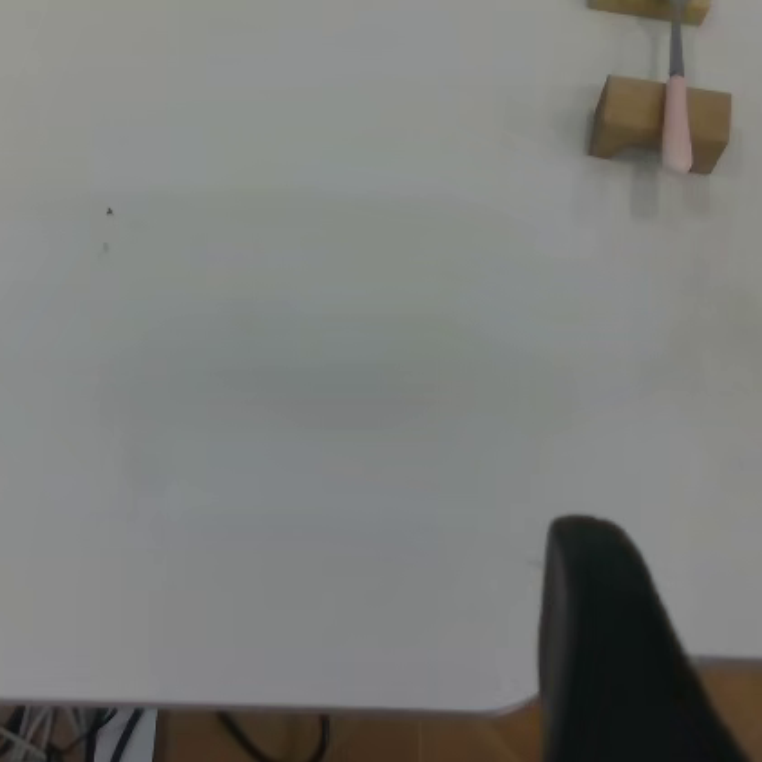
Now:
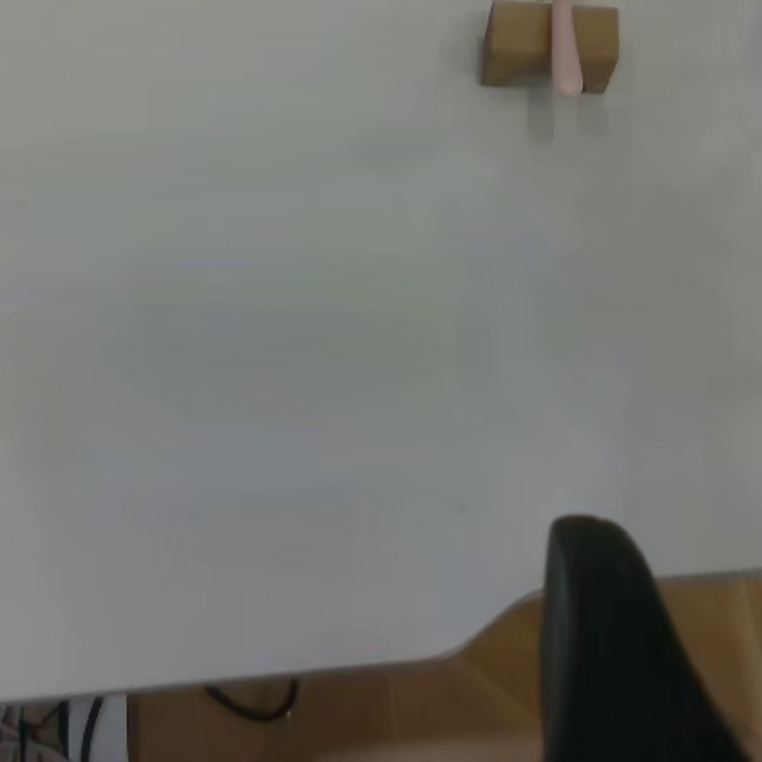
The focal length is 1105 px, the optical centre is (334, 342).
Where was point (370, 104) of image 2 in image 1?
[477, 162]
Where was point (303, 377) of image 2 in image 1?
[387, 419]
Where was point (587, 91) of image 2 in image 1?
[694, 170]
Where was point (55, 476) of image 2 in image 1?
[138, 489]
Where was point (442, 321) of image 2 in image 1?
[529, 379]
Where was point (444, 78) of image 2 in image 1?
[552, 145]
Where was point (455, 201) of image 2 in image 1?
[552, 264]
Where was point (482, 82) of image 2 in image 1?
[588, 153]
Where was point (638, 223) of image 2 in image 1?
[734, 304]
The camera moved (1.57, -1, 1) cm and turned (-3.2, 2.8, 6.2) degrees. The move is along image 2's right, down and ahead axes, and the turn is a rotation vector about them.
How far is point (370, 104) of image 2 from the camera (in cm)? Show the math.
Same point in image 1: (477, 162)
Lens distortion: small
Corrected for the turn = (477, 162) rotated by (3.2, -2.8, -6.2) degrees = (400, 87)
Disparity in x = 400 - 370 = 30 px
Pixels from centre = 400 - 334 = 66 px
Depth = (focal length * move right - pixels from centre * move ahead) / disparity = (1105 * 1.57 - 66 * 1) / 30 = (1734.85 - 66) / 30 = 1668.85 / 30 = 55.6 cm
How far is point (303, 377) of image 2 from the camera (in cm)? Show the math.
Same point in image 1: (387, 419)
Lens distortion: small
Corrected for the turn = (387, 419) rotated by (3.2, -2.8, -6.2) degrees = (338, 354)
Disparity in x = 338 - 303 = 35 px
Pixels from centre = 338 - 334 = 4 px
Depth = (focal length * move right - pixels from centre * move ahead) / disparity = (1105 * 1.57 - 4 * 1) / 35 = (1734.85 - 4) / 35 = 1730.85 / 35 = 49.5 cm
